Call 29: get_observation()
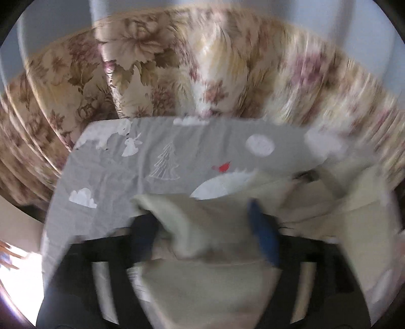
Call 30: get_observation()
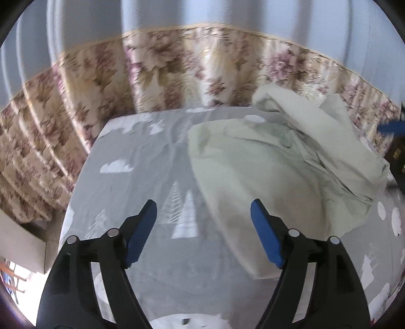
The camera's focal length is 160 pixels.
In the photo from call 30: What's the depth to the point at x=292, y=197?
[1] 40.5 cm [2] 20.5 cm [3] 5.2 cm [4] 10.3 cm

[2]

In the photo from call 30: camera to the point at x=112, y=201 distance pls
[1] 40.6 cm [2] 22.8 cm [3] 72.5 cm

[2]

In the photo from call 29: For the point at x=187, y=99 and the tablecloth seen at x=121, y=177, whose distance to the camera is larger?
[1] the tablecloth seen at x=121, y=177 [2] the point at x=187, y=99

[2]

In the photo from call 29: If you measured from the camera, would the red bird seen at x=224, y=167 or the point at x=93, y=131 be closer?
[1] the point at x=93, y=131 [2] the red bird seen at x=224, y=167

[2]

